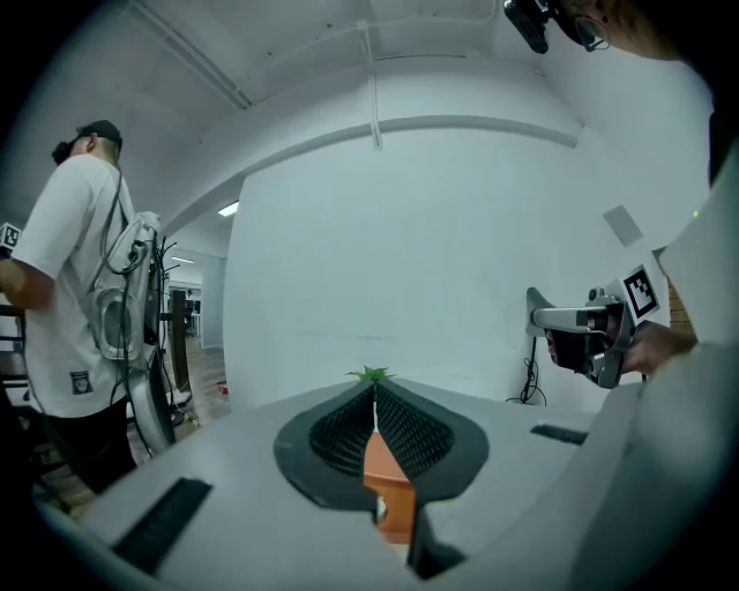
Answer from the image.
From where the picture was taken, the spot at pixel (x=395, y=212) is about 71.6 centimetres away.
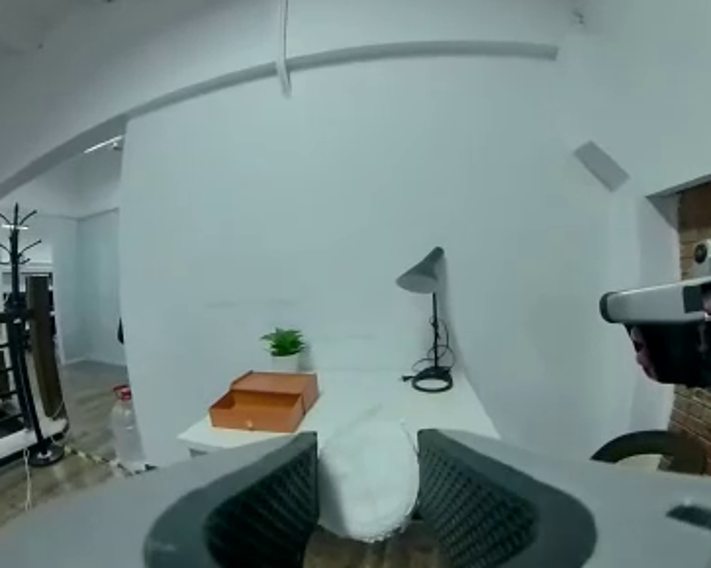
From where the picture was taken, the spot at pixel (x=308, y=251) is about 122.4 centimetres away.
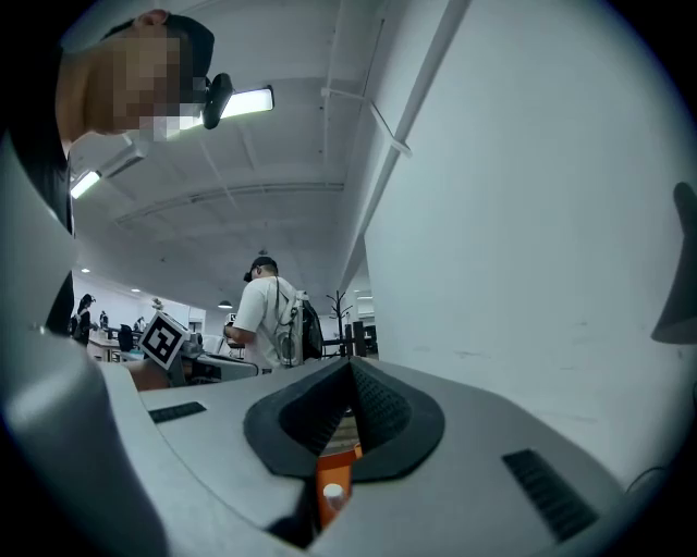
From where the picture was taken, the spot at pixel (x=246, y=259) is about 453.4 centimetres away.
